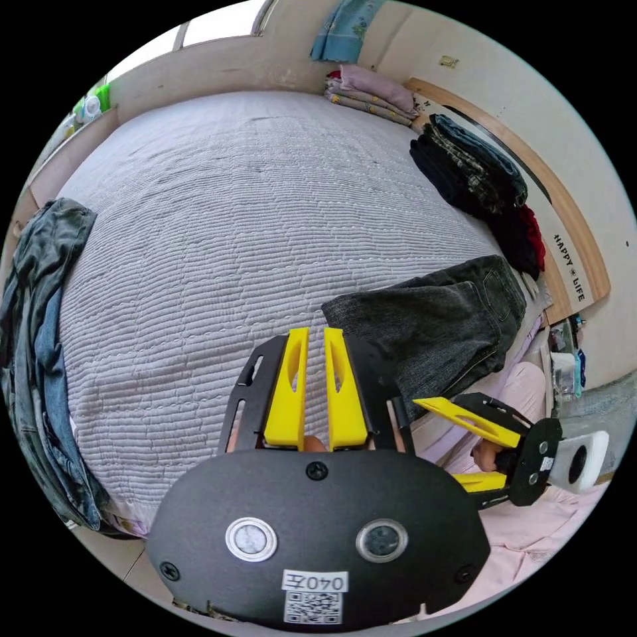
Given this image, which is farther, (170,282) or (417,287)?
(417,287)

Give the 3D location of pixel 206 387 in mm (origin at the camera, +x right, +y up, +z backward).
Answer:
(-136, -74, -191)

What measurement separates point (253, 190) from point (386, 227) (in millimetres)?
296

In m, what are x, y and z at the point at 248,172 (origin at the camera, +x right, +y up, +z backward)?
(-0.170, 0.356, -0.332)

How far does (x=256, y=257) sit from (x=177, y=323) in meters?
0.149

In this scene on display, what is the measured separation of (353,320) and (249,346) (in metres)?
0.133

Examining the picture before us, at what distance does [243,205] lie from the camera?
294mm

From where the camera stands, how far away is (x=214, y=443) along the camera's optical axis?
17.5 centimetres

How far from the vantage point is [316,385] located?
228 mm

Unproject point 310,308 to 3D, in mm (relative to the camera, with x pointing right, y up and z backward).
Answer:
(-15, 22, -259)

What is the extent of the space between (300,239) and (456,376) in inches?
13.92

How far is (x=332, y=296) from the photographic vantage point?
0.900 ft

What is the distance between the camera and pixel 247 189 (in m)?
0.311

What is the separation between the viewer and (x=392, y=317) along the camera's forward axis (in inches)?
10.09

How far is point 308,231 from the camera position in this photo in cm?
30.5

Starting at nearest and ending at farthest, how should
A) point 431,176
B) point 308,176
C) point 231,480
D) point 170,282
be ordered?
point 231,480, point 170,282, point 308,176, point 431,176

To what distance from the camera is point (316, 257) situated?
0.955ft

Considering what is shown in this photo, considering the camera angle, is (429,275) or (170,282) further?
(429,275)

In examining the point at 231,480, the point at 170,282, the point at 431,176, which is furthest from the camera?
the point at 431,176

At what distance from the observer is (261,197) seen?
31.1 centimetres

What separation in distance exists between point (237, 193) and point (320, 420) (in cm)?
42.7

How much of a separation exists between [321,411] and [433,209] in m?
0.673

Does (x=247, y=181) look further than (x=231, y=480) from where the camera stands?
Yes
